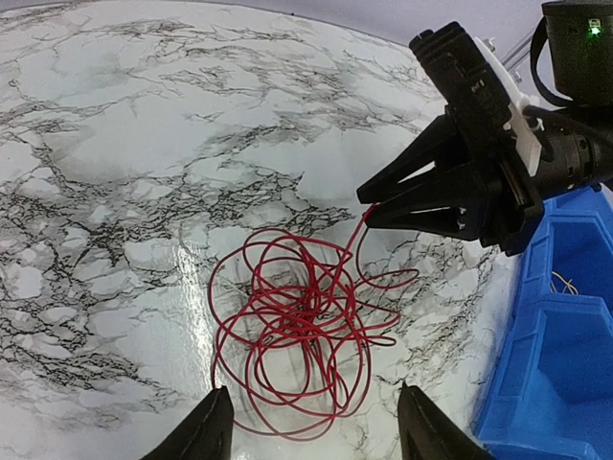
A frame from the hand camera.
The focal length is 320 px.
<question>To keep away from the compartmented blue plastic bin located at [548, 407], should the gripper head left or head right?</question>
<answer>Left.</answer>
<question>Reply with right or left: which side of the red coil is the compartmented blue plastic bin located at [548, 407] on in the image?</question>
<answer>Right.</answer>
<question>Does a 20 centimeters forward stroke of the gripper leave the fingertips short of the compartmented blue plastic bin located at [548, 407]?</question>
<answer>No.</answer>
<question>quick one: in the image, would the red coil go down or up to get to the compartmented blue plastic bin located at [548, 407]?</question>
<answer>Down.</answer>
